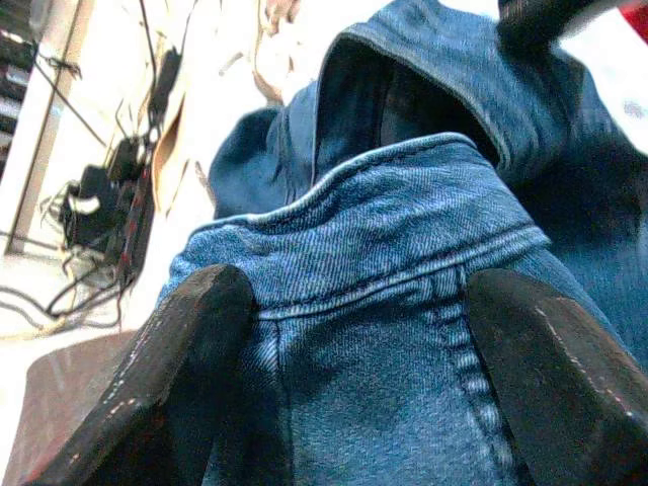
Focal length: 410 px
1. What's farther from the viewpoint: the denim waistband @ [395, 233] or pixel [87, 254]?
pixel [87, 254]
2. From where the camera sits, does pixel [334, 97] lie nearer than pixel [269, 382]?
no
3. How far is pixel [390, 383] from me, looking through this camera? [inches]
4.0 inches
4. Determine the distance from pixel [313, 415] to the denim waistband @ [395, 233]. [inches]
1.9 inches
